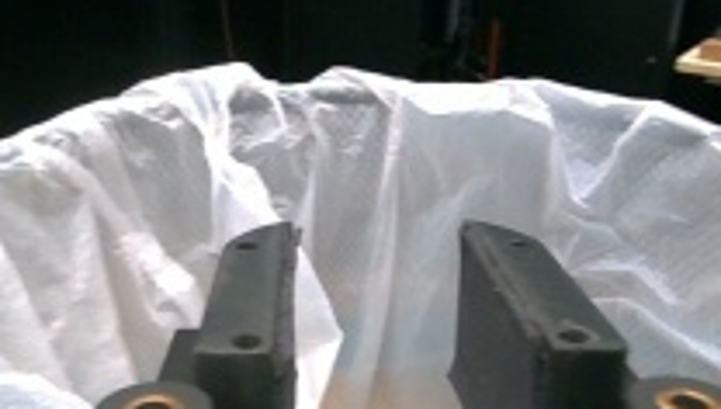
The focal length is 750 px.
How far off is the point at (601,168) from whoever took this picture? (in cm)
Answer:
26.1 centimeters
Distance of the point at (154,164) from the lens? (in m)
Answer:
0.247 meters
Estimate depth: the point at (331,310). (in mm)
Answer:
276 millimeters
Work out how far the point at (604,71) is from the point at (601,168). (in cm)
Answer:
163.3 centimeters
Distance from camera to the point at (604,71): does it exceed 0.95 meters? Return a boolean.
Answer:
True
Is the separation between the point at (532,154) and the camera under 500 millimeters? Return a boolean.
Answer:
True
